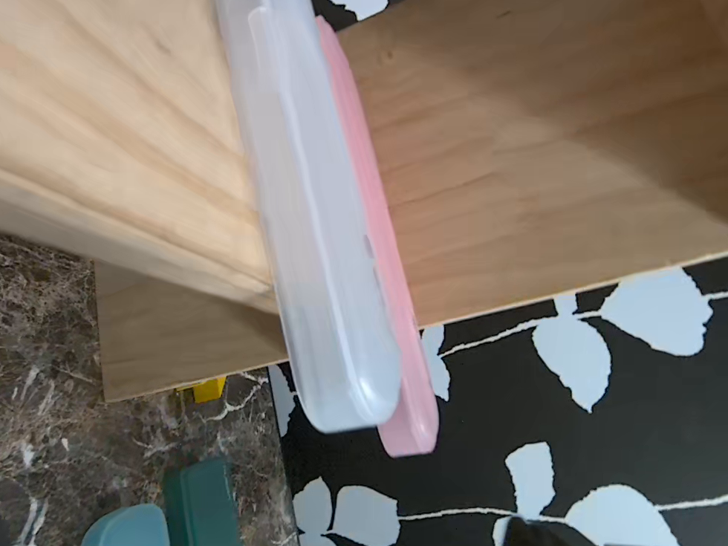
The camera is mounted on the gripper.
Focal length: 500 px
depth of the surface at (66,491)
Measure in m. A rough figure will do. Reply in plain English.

About 0.29 metres from the camera.

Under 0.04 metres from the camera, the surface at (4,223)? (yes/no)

no

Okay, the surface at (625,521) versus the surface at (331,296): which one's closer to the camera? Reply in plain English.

The surface at (331,296) is nearer the lens.

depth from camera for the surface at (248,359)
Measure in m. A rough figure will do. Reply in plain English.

Roughly 0.32 metres.

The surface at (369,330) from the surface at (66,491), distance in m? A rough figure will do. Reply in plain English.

Roughly 0.26 metres.

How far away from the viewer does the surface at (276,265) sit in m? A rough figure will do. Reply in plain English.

It's roughly 0.14 metres from the lens.

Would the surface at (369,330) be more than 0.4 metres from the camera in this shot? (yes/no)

no

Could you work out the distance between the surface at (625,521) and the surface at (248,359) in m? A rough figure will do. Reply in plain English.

~0.53 metres

